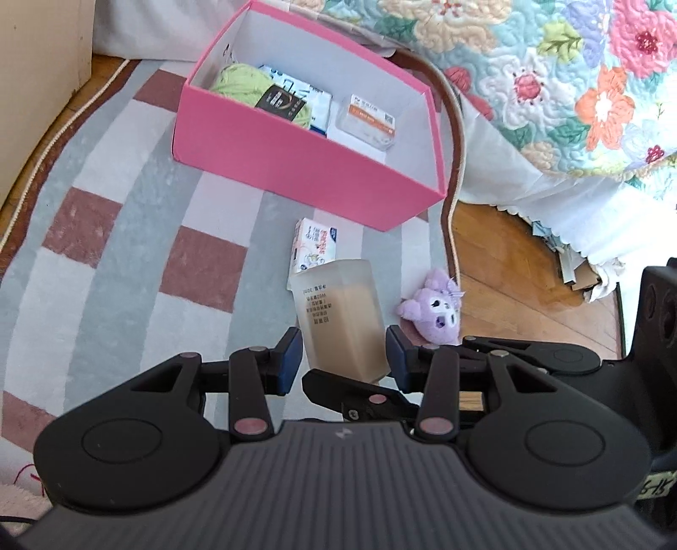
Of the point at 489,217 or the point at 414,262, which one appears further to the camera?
the point at 489,217

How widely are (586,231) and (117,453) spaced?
0.800 meters

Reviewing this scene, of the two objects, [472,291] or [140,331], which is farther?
[472,291]

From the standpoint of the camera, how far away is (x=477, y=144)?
450mm

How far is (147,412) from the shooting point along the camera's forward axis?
2.20 inches

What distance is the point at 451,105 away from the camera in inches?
16.75

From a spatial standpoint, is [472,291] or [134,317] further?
[472,291]

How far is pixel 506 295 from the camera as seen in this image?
0.543 m

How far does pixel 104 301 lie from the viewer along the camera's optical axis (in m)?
0.210

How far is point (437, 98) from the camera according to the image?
43.3 cm

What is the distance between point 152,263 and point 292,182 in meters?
0.162

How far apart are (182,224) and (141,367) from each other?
137 mm

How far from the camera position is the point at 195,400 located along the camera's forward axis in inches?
2.88

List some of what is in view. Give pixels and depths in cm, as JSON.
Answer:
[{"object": "yarn", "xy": [246, 85], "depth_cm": 27.8}]

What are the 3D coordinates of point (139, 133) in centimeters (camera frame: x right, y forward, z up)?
(-22.0, 27.3, 13.9)

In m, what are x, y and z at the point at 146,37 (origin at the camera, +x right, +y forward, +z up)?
(-0.251, 0.270, 0.287)

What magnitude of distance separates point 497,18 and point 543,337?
2.059 ft

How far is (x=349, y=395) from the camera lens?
0.390 ft
